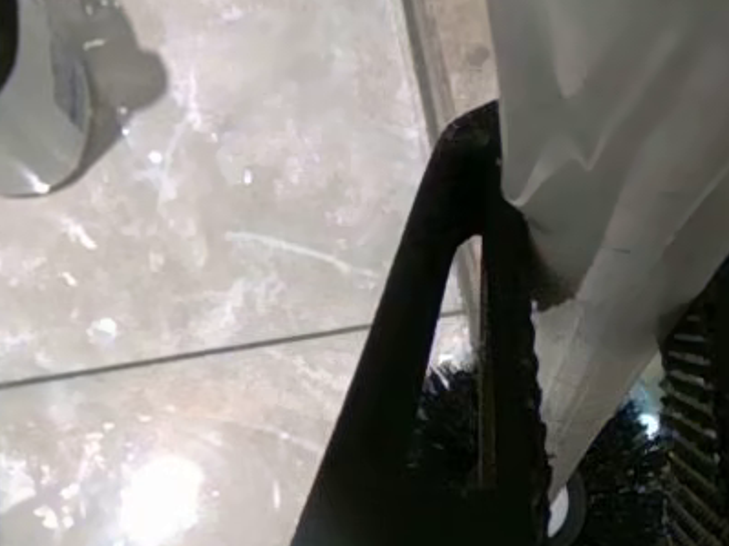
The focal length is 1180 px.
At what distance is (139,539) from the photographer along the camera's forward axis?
53.7 centimetres

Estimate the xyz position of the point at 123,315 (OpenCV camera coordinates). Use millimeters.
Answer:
(-109, 18, 554)

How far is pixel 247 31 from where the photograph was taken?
577 millimetres

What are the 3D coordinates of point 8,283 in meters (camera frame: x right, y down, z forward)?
(-0.161, 0.004, 0.555)

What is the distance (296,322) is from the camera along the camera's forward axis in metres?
0.554

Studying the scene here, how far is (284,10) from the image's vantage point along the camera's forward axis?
0.579 m

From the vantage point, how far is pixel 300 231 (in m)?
0.561

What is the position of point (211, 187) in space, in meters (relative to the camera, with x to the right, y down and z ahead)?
(-0.071, -0.041, 0.564)

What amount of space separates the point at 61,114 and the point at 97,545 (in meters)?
0.189

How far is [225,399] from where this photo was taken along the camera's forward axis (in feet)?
1.798

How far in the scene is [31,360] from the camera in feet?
1.802

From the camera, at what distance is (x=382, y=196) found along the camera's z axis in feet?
1.853

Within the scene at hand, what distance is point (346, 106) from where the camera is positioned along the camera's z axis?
57.2cm
